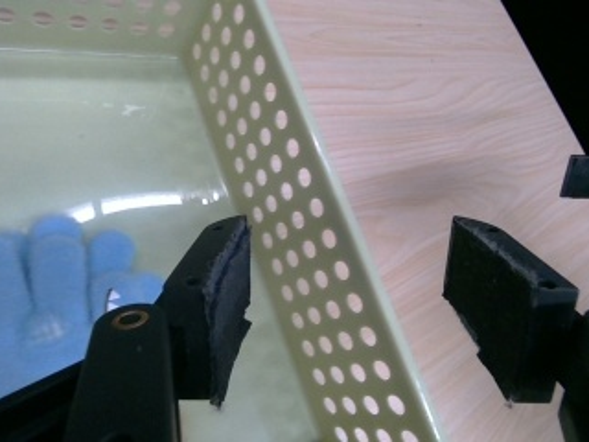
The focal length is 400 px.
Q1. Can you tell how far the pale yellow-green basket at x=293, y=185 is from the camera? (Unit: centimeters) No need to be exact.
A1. About 19cm.

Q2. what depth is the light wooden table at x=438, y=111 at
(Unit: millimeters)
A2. Depth: 384mm.

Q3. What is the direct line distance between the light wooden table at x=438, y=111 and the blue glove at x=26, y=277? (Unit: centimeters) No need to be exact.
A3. I get 36cm.

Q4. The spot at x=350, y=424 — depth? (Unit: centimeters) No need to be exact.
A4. 19cm, roughly.

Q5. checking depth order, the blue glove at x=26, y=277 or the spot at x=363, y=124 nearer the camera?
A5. The blue glove at x=26, y=277 is in front.

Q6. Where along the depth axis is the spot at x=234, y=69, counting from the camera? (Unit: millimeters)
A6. About 211mm from the camera.

